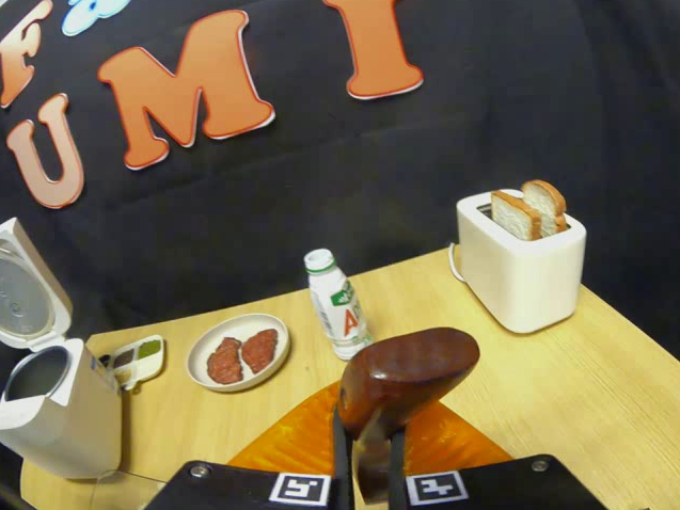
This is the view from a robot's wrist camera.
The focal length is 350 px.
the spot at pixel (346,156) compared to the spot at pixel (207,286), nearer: The spot at pixel (346,156)
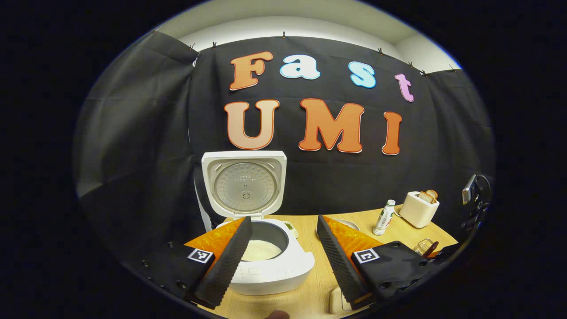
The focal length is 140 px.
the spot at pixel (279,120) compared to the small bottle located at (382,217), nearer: The small bottle located at (382,217)
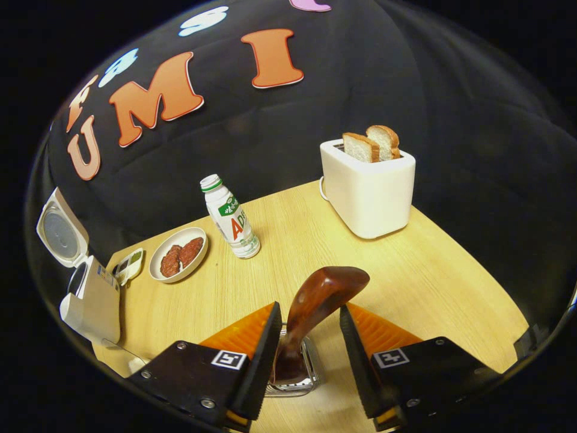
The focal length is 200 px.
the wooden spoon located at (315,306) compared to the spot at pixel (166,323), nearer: The wooden spoon located at (315,306)
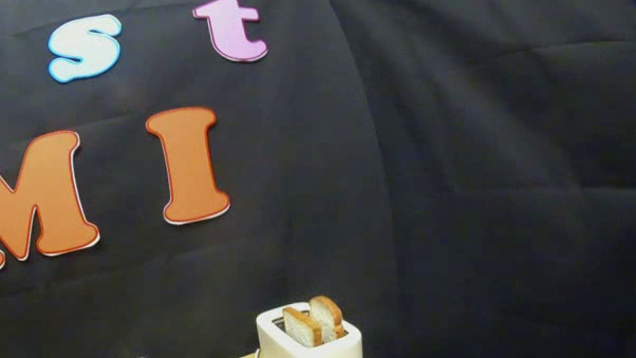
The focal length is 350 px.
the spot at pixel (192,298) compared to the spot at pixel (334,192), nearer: The spot at pixel (192,298)
